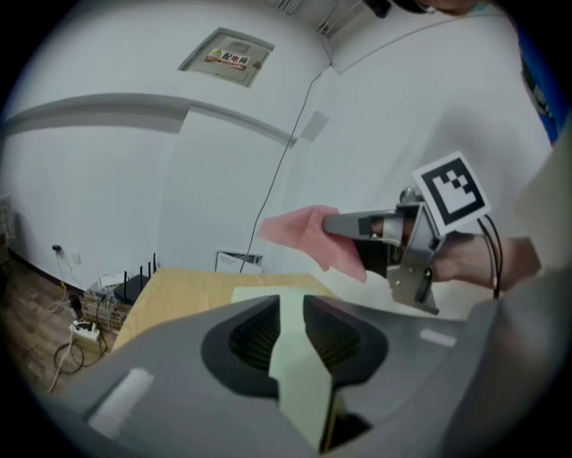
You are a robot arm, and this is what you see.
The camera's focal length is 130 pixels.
Q: What is the Euclidean distance between the cloth near 299,228 and the spot at 374,319? [millimeters] A rough figure will do. Digits only.
A: 176
Q: Estimate depth: the spot at 213,263. [millimeters] A rough figure will do. Digits only.
A: 739
Q: what is distance of the spot at 275,206 to the camera
[millimeters] A rough figure will do. Digits only.
A: 837
Q: What's the spatial distance between the spot at 275,206 and the spot at 373,300? [millimeters] A rough figure will do. Digits only.
A: 697
Q: which of the cloth near 299,228 and the spot at 360,131 does the camera see from farther away
A: spot at 360,131
Q: In this picture, how far from the camera is the spot at 281,248? [millimeters] A rough figure will do. Digits only.
A: 872
